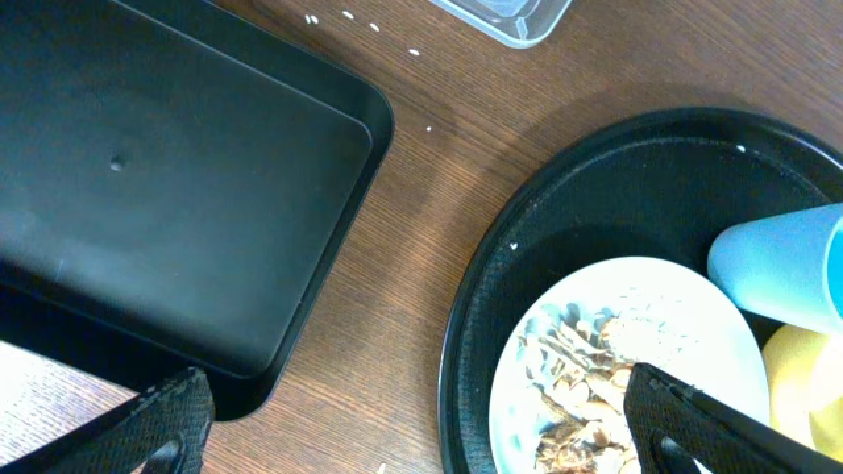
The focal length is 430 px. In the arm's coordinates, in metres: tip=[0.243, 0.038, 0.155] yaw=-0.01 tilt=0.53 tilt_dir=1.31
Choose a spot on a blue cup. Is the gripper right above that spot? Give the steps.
Blue cup: at (784, 263)
Spot straight below the gripper: (380, 308)
Gap right in the picture ≈ 0.216 m
Gap up in the picture ≈ 0.029 m
Picture right, in the arm's axes = (cos(yaw), sin(yaw)) = (cos(-0.01), sin(-0.01)) = (1.000, -0.010)
Picture up, in the arm's axes = (-sin(yaw), cos(yaw)) = (0.010, 1.000)
Move = gap right × picture right + gap up × picture up = 0.216 × (1.000, -0.010) + 0.029 × (0.010, 1.000) = (0.216, 0.027) m
Target = tip + move = (0.243, 0.038) + (0.216, 0.027) = (0.459, 0.065) m
Length of the move = √(0.216² + 0.027²) = 0.218 m
Lined up (within 0.02 m)? 0.218 ≥ 0.02, so no
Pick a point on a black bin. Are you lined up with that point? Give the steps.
Black bin: at (132, 198)
Spot straight below the gripper: (380, 308)
Gap right in the picture ≈ -0.141 m
Gap up in the picture ≈ 0.064 m
Picture right, in the arm's axes = (cos(yaw), sin(yaw)) = (cos(-0.01), sin(-0.01)) = (1.000, -0.010)
Picture up, in the arm's axes = (-sin(yaw), cos(yaw)) = (0.010, 1.000)
Move = gap right × picture right + gap up × picture up = -0.141 × (1.000, -0.010) + 0.064 × (0.010, 1.000) = (-0.140, 0.065) m
Target = tip + move = (0.243, 0.038) + (-0.140, 0.065) = (0.103, 0.103) m
Length of the move = √((-0.140)² + 0.065²) = 0.154 m
Lined up (within 0.02 m)? 0.154 ≥ 0.02, so no
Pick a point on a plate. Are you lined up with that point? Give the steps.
Plate: at (660, 316)
Spot straight below the gripper: (380, 308)
Gap right in the picture ≈ 0.183 m
Gap up in the picture ≈ -0.006 m
Picture right, in the arm's axes = (cos(yaw), sin(yaw)) = (cos(-0.01), sin(-0.01)) = (1.000, -0.010)
Picture up, in the arm's axes = (-sin(yaw), cos(yaw)) = (0.010, 1.000)
Move = gap right × picture right + gap up × picture up = 0.183 × (1.000, -0.010) + (-0.006) × (0.010, 1.000) = (0.183, -0.008) m
Target = tip + move = (0.243, 0.038) + (0.183, -0.008) = (0.426, 0.030) m
Length of the move = √(0.183² + (-0.008)²) = 0.183 m
Lined up (within 0.02 m)? 0.183 ≥ 0.02, so no
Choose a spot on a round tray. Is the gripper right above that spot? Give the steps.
Round tray: at (594, 171)
Spot straight below the gripper: (380, 308)
Gap right in the picture ≈ 0.140 m
Gap up in the picture ≈ 0.089 m
Picture right, in the arm's axes = (cos(yaw), sin(yaw)) = (cos(-0.01), sin(-0.01)) = (1.000, -0.010)
Picture up, in the arm's axes = (-sin(yaw), cos(yaw)) = (0.010, 1.000)
Move = gap right × picture right + gap up × picture up = 0.140 × (1.000, -0.010) + 0.089 × (0.010, 1.000) = (0.141, 0.088) m
Target = tip + move = (0.243, 0.038) + (0.141, 0.088) = (0.384, 0.126) m
Length of the move = √(0.141² + 0.088²) = 0.166 m
Lined up (within 0.02 m)? 0.166 ≥ 0.02, so no
